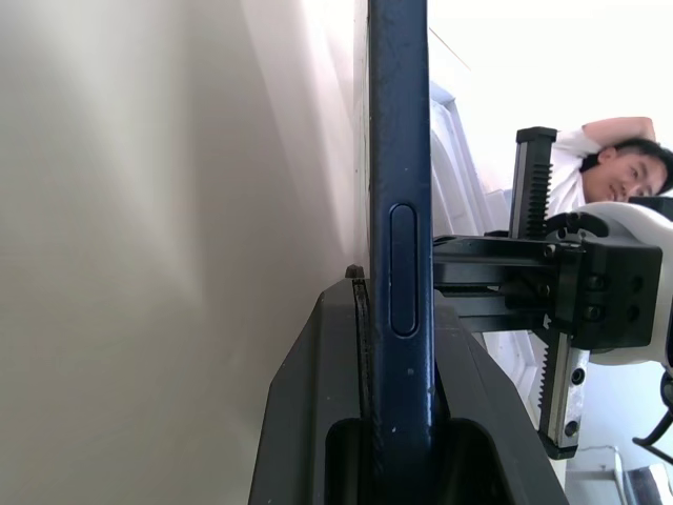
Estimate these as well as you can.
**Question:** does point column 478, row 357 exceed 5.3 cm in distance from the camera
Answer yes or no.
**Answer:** yes

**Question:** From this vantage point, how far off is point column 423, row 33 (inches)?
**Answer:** Maybe 2.4 in.

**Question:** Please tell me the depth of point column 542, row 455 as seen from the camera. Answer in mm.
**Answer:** 56 mm or so.

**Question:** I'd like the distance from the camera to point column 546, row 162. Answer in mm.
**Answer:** Depth: 171 mm.

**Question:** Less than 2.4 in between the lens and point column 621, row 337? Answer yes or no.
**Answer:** no

